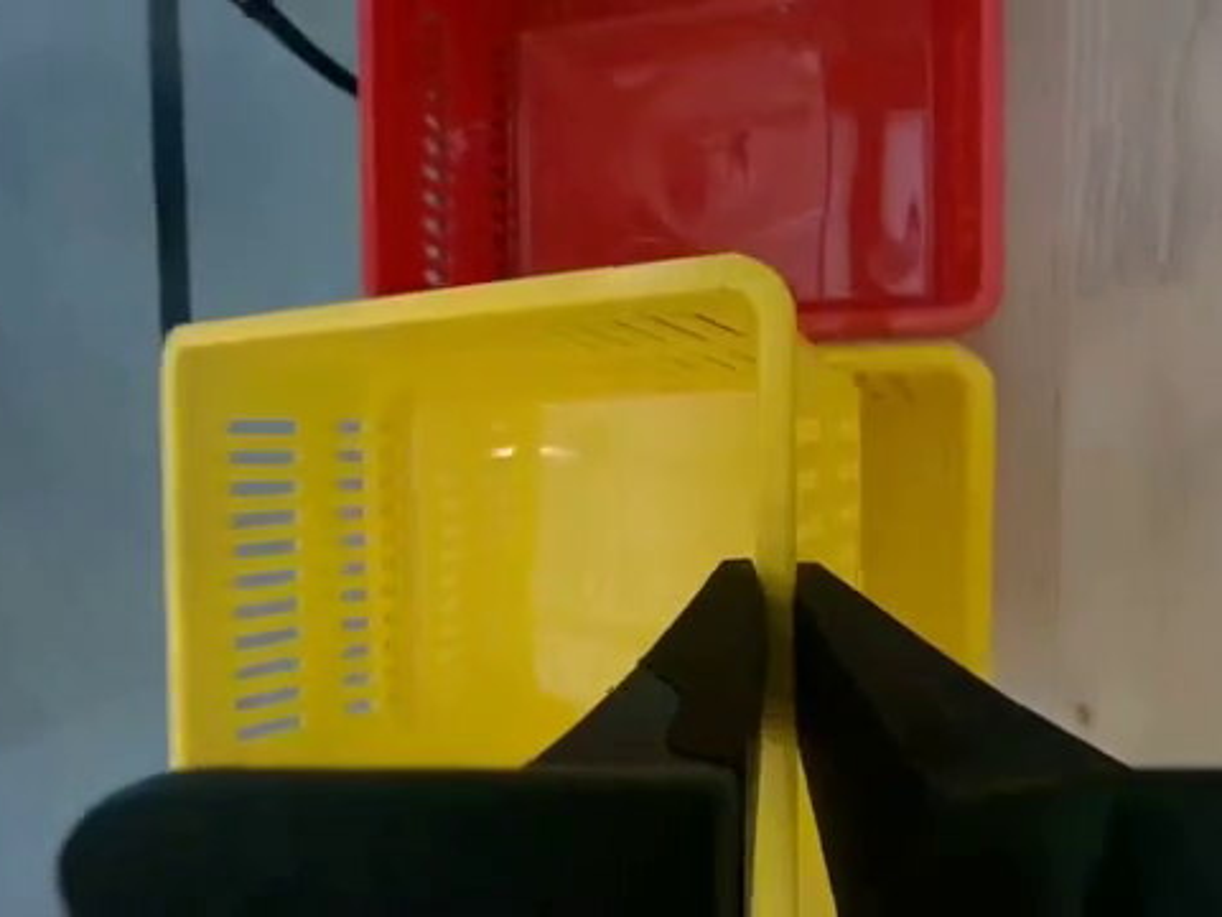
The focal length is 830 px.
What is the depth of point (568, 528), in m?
0.183
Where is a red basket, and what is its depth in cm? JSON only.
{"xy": [449, 123], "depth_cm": 22.4}
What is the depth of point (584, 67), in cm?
24.2
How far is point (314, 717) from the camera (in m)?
0.178
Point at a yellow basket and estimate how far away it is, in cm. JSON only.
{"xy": [477, 462], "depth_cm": 19.1}
